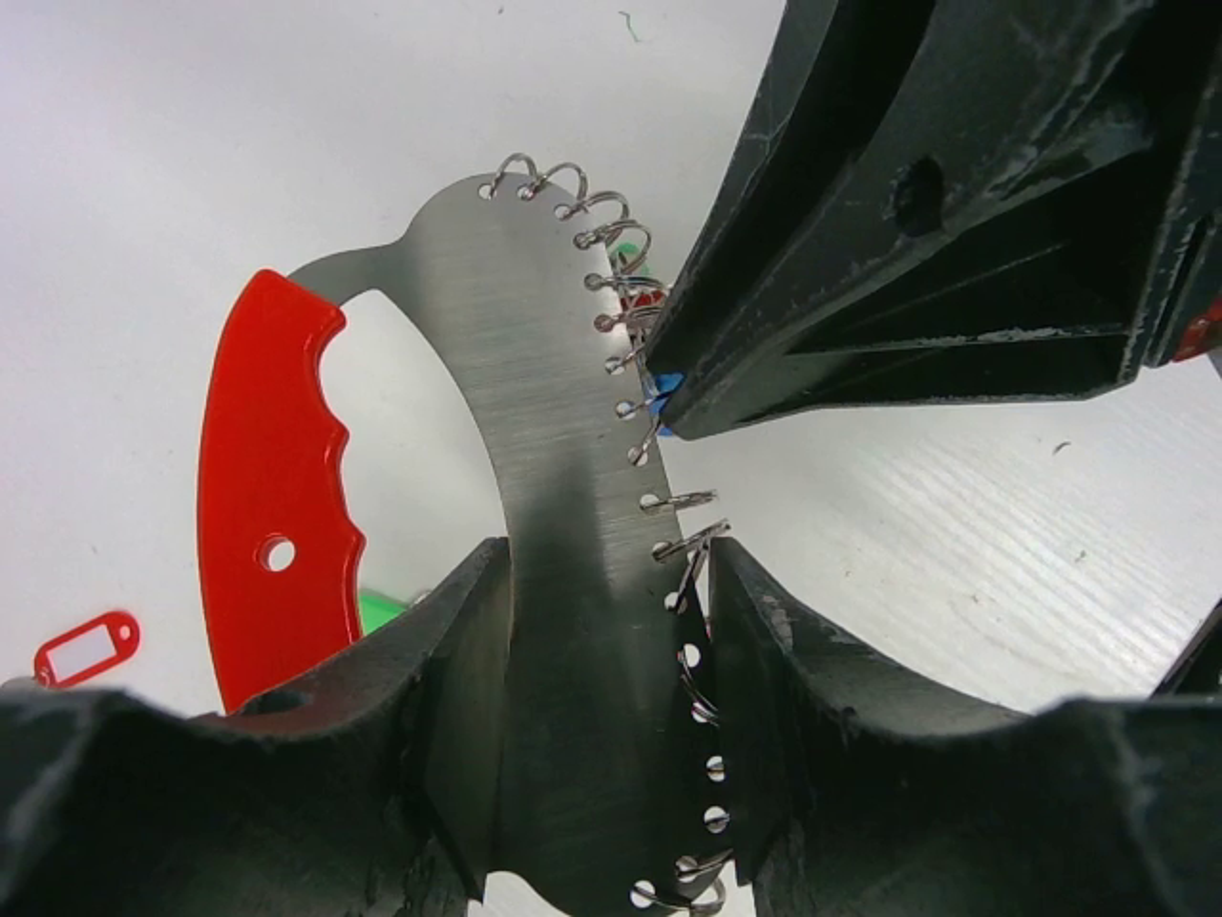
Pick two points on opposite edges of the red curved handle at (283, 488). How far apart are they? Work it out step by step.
True size ~ 2.5 cm
Opposite edges: (199, 496), (339, 483)
Size in the image = sqrt((339 - 199)**2 + (496 - 483)**2) = 141 px
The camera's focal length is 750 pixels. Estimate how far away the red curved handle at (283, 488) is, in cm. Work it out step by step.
Depth = focal length * true size / size in the image = 750 * 2.5 / 141 = 13.3 cm
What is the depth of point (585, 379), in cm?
14.4
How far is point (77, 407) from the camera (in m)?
0.33
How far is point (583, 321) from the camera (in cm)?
14.7
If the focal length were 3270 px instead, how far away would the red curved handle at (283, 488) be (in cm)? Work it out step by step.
Depth = focal length * true size / size in the image = 3270 * 2.5 / 141 = 58.0 cm
